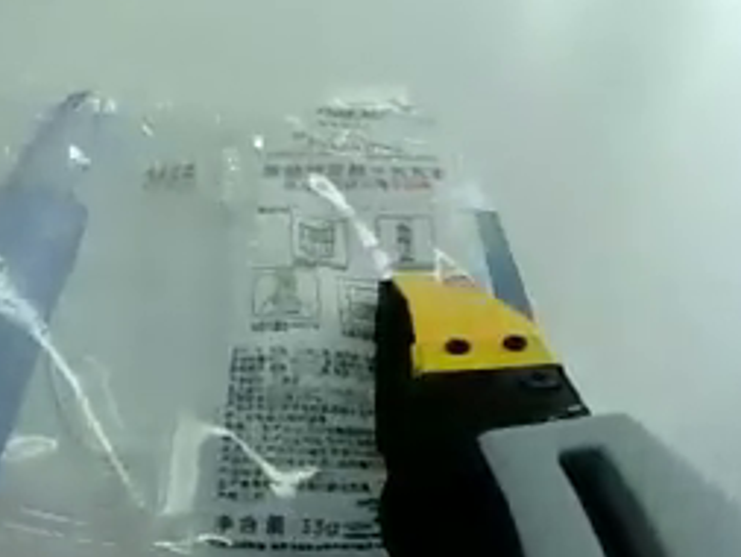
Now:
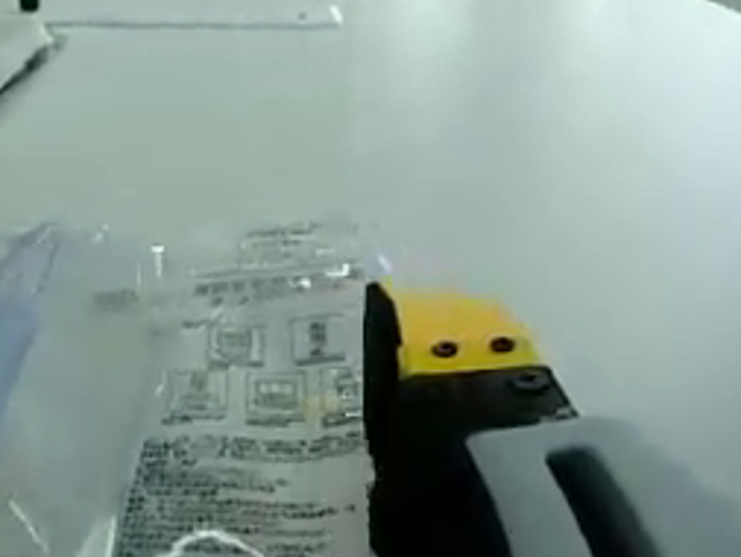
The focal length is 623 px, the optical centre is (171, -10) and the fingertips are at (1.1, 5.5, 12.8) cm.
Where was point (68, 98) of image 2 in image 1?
out of view
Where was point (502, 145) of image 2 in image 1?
[621, 79]
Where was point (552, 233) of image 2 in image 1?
[650, 185]
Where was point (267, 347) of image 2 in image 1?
[352, 246]
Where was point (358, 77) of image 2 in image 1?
out of view
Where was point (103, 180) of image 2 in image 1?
[210, 40]
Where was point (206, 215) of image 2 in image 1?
[303, 90]
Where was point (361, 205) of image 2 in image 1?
[459, 107]
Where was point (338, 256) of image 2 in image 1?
[424, 150]
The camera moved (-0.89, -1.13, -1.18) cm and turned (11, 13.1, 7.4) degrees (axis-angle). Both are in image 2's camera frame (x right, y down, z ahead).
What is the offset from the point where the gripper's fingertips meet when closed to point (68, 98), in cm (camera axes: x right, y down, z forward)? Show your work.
In image 1: out of view, so can't triangulate
Depth ≈ 33.8 cm
Right of the camera = (x - centre x) * depth / focal length = (68 - 171) * 33.8 / 623 = -5.6 cm
Down from the camera = (y - centre y) * depth / focal length = (98 - (-10)) * 33.8 / 623 = 5.9 cm
From the fingertips = (right, down, depth) - fingertips = (-5.6, 5.9, 33.8) - (1.1, 5.5, 12.8) = (-6.7, 0.4, 21.0) cm
Between the fingers? no
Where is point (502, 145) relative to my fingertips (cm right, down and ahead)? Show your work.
In image 1: (621, 79)
Lens distortion: too large to triangulate
Depth ≈ 25.8 cm
Right of the camera ≈ 15.6 cm
Down from the camera ≈ 7.3 cm
From the fingertips = (right, down, depth) - fingertips = (15.6, 7.3, 25.8) - (1.1, 5.5, 12.8) = (14.5, 1.8, 13.0) cm
Between the fingers? no
